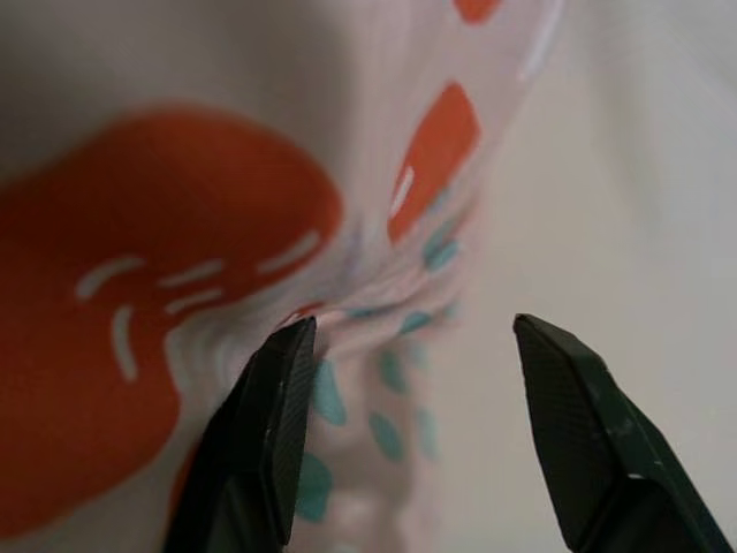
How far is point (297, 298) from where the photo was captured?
8.7 cm

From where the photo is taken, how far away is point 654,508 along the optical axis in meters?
0.065

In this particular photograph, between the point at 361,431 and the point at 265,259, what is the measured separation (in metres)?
0.074

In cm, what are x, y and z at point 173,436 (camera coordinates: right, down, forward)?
(-2.9, 2.5, 6.9)

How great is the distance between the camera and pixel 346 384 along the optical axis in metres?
0.123

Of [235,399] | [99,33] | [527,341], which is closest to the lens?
[99,33]

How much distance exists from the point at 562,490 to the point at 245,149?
79 mm

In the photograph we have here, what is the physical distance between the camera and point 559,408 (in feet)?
0.280

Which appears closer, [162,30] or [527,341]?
[162,30]

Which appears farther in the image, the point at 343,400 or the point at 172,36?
the point at 343,400

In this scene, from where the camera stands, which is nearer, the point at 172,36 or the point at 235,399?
the point at 172,36

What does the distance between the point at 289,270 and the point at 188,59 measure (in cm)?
3.7

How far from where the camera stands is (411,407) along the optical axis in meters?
0.127

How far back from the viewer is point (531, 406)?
103 mm

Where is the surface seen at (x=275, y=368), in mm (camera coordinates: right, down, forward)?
(-14, 15, 71)

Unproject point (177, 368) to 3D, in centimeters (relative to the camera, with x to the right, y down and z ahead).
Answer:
(-3.1, 1.6, 7.4)

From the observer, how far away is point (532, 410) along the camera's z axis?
0.102 metres

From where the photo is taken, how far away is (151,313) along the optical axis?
69 mm

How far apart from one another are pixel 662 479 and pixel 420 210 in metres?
0.072

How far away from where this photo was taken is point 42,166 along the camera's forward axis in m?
0.045

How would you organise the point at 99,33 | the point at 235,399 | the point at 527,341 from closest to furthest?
1. the point at 99,33
2. the point at 235,399
3. the point at 527,341

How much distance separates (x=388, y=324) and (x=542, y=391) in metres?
0.043

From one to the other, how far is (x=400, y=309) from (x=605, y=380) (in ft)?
0.181
